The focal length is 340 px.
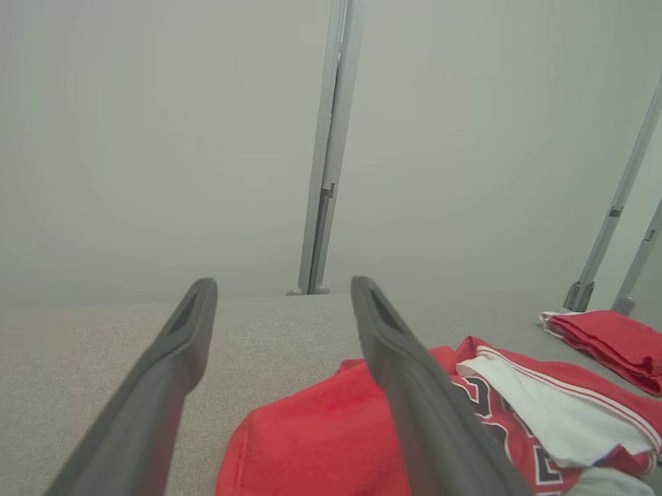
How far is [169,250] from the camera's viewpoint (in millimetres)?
675

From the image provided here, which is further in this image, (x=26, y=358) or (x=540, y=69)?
(x=540, y=69)

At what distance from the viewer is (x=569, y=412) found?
0.292 metres

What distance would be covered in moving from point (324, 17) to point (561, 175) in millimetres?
793

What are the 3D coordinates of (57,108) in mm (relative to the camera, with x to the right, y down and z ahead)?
(-460, -239, 523)

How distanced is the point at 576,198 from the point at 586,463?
105.2 cm

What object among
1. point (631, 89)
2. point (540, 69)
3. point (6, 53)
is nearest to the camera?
point (6, 53)

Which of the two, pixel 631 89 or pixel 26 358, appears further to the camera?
pixel 631 89

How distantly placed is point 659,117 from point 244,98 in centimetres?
120.4

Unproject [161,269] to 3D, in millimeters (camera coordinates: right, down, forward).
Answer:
(-357, 44, 681)

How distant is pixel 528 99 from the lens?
35.64 inches

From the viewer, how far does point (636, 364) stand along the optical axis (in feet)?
1.363

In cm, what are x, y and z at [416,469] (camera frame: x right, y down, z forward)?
(1.6, 4.2, 6.4)

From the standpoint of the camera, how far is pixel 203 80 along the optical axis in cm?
60.8

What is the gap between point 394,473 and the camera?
0.210 m

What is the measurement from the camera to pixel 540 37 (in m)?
0.859

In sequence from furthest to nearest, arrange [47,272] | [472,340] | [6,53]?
[47,272] → [6,53] → [472,340]

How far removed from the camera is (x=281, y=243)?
0.777 meters

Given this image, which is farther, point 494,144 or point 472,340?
point 494,144

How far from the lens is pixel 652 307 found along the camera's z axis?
41.18 inches

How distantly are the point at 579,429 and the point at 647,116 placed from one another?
47.58 inches

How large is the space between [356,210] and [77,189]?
1.922 feet

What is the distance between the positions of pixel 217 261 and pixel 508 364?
0.580m
